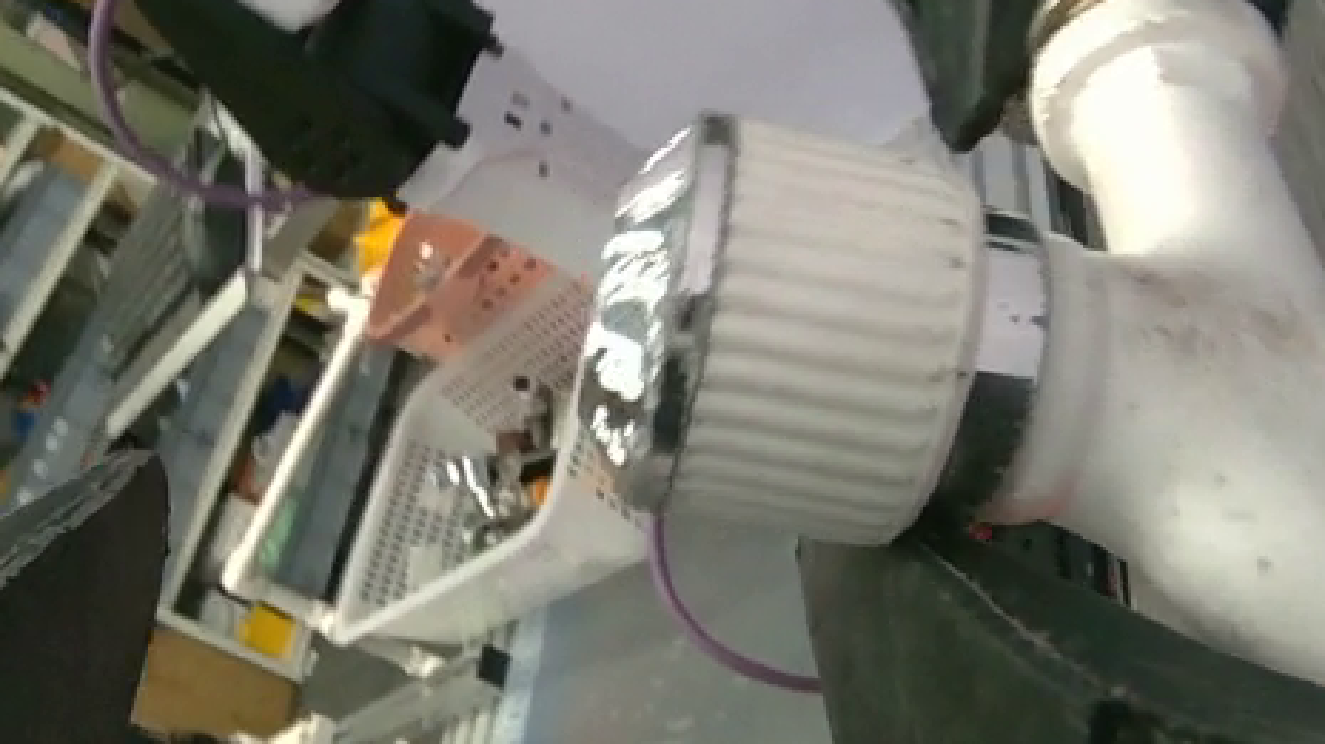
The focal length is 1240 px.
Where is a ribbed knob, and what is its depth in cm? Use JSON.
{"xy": [776, 360], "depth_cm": 9.7}
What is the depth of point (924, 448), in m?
0.100
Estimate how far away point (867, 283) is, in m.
0.098
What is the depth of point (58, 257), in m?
4.017
